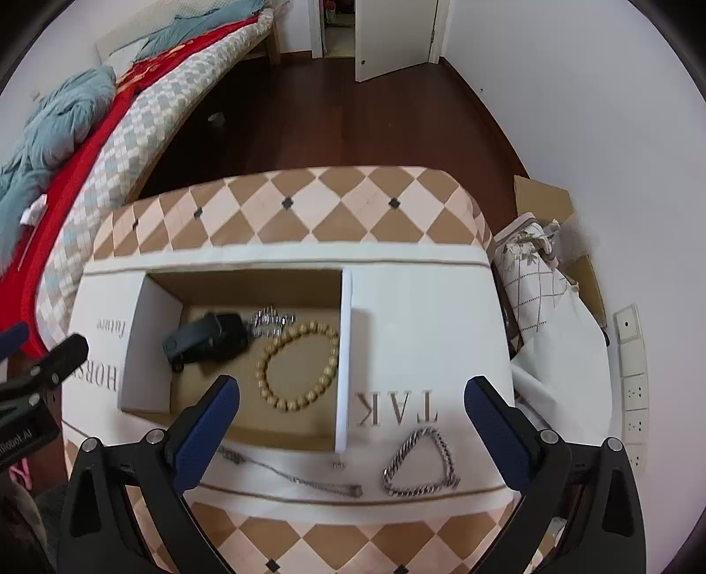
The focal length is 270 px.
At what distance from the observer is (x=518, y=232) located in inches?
23.22

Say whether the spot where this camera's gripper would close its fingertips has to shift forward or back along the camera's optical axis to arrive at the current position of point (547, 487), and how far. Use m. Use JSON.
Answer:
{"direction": "back", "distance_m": 0.087}

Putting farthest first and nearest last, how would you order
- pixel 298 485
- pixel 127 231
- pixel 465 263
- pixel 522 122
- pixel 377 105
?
pixel 377 105, pixel 522 122, pixel 127 231, pixel 465 263, pixel 298 485

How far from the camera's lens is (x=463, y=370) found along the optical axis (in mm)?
231

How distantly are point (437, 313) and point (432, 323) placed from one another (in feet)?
0.04

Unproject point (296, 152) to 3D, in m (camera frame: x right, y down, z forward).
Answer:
(-0.223, -0.597, 0.969)

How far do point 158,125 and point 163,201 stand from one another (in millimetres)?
381

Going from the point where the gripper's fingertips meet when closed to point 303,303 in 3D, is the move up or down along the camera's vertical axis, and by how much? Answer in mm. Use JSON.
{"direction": "up", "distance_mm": 33}

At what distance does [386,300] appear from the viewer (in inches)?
10.05

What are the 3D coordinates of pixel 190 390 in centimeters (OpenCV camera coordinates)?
(-15.6, 8.8, 22.1)

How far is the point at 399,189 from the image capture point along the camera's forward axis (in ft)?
1.00

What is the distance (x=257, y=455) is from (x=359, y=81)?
68.69 inches

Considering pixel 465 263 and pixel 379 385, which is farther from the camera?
pixel 465 263

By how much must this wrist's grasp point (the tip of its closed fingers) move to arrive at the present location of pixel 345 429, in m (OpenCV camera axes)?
(-0.005, 0.041, 0.020)

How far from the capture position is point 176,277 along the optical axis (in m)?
0.20

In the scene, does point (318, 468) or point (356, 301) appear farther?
point (356, 301)

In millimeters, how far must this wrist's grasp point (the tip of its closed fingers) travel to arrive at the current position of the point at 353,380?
104

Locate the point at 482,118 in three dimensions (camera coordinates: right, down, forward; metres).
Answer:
(0.701, -0.969, 1.088)

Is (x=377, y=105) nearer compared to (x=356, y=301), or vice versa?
(x=356, y=301)

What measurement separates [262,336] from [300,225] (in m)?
0.13

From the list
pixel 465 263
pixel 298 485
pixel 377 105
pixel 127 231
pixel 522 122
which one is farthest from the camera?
pixel 377 105

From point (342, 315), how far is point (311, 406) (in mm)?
97

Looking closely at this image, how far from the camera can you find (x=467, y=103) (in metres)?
1.18

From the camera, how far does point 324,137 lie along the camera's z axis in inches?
39.62

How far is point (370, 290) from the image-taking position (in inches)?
10.20

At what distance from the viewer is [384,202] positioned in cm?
29.7

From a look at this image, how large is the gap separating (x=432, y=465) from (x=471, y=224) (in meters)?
0.26
